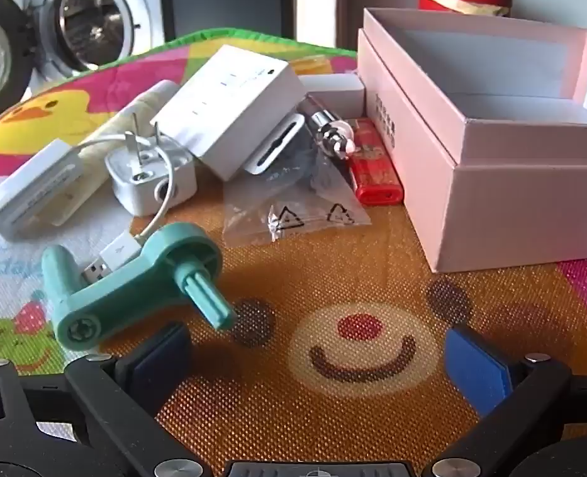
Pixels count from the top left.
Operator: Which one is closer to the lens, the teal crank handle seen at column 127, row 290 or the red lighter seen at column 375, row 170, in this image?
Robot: The teal crank handle
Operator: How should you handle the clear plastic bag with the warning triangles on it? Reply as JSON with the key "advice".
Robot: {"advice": "Pinch a loose edge of the bag gently and lift slowly, taking care not to tear it or drag the items resting against it."}
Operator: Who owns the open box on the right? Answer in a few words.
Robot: Can't tell from the photo.
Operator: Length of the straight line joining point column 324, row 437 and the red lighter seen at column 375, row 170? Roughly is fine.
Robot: 0.14 m
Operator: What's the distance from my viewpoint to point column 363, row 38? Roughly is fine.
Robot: 0.29 m
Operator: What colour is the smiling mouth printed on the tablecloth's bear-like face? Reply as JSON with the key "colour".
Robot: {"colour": "dark brown"}
